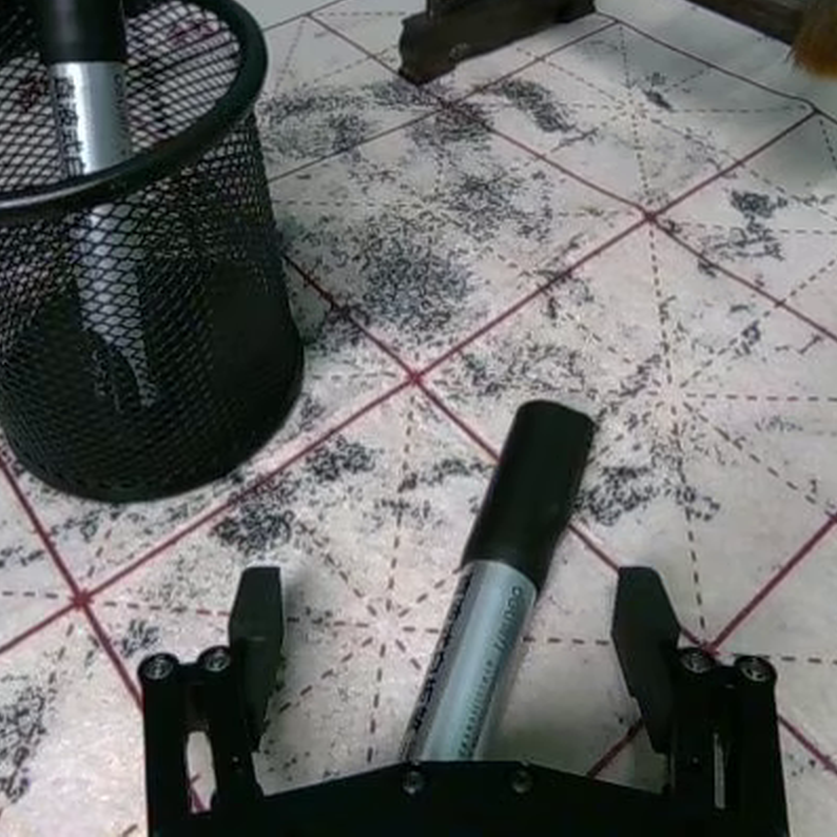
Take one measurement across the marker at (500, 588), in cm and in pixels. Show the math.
True size ≈ 1.7 cm
Edge pixels: (460, 574), (533, 600)
Size in the image = √((533 - 460)² + (600 - 574)²) = 77 px
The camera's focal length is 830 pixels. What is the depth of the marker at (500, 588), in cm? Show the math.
Distance = focal length × true size / size in the image = 830 × 1.7 / 77 = 18.3 cm
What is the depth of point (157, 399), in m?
0.187
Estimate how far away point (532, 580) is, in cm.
18.0
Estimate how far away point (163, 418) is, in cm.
19.2
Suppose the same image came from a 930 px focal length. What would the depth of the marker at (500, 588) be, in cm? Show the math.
Distance = focal length × true size / size in the image = 930 × 1.7 / 77 = 20.5 cm
